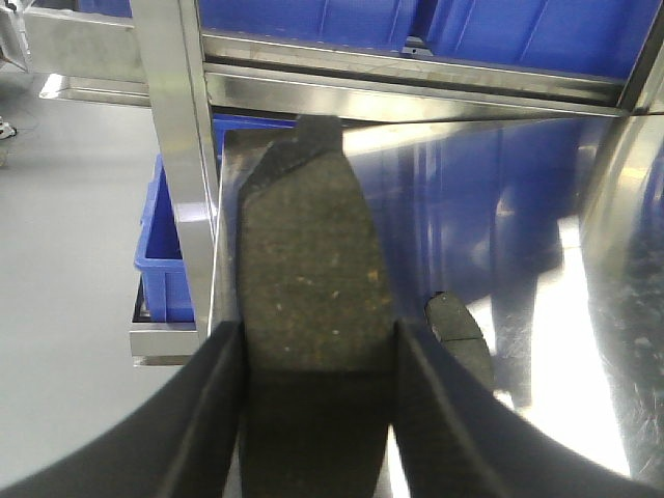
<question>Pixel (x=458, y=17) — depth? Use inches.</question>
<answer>26.7 in</answer>
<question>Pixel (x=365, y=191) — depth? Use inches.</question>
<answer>21.0 in</answer>
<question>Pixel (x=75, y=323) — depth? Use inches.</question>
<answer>55.4 in</answer>
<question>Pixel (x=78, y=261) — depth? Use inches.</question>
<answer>62.8 in</answer>
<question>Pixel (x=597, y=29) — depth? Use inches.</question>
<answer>27.7 in</answer>
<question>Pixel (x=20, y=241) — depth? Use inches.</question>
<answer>65.3 in</answer>
